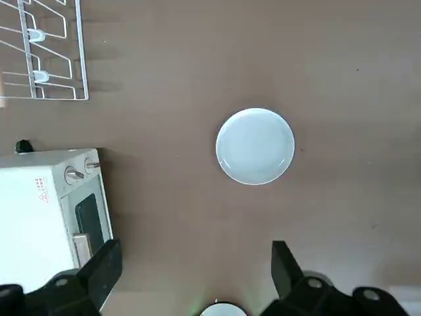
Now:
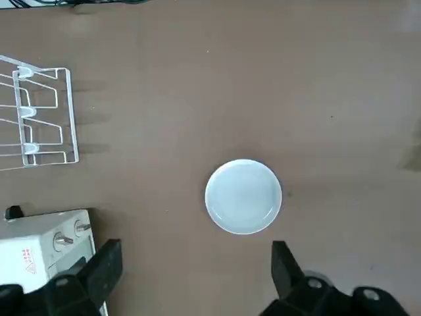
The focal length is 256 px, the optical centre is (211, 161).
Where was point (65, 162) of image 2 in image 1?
[74, 98]
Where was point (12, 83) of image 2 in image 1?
[16, 5]
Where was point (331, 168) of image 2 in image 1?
[349, 125]
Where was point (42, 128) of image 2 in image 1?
[50, 60]
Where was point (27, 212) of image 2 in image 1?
[37, 147]
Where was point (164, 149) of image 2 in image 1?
[177, 92]
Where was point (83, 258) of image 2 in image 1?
[92, 195]
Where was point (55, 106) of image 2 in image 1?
[64, 36]
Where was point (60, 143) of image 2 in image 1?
[70, 77]
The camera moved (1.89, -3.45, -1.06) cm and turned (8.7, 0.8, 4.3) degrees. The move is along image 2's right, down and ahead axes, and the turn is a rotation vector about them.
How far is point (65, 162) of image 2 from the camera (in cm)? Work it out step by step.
In image 1: (74, 98)
Lens distortion: small
Without the rotation = (74, 98) rotated by (-8.7, -0.8, -4.3) degrees = (70, 148)
Shift in y = 148 − 162 = -14 px
Pixels from centre = 148 − 161 = -13 px
Depth = (focal length × move down − pixels from centre × move ahead) ÷ shift = (256 × (-3.45) − (-13) × (-1.06)) ÷ (-14) = (-883.2 − 13.78) ÷ (-14) = -896.98 ÷ (-14) = 64.1 cm
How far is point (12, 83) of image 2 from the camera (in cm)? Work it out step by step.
In image 1: (16, 5)
Lens distortion: small
Without the rotation = (16, 5) rotated by (-8.7, -0.8, -4.3) degrees = (15, 67)
Shift in y = 67 − 83 = -16 px
Pixels from centre = 67 − 161 = -94 px
Depth = (focal length × move down − pixels from centre × move ahead) ÷ shift = (256 × (-3.45) − (-94) × (-1.06)) ÷ (-16) = (-883.2 − 99.64) ÷ (-16) = -982.84 ÷ (-16) = 61.4 cm
